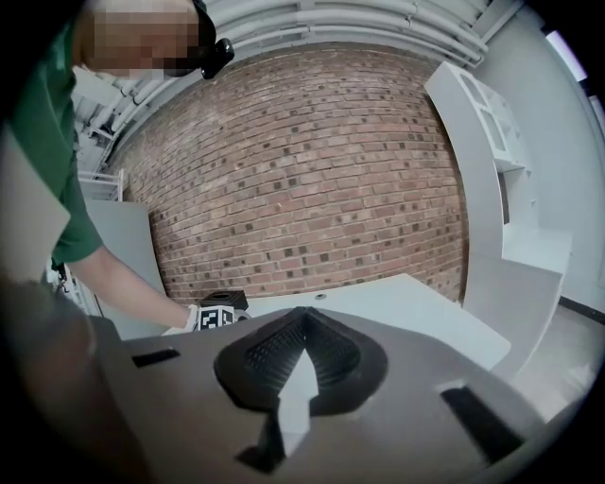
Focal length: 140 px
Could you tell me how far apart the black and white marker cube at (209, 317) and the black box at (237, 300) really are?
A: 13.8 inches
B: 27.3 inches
A
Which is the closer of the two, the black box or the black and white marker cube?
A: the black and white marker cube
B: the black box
A
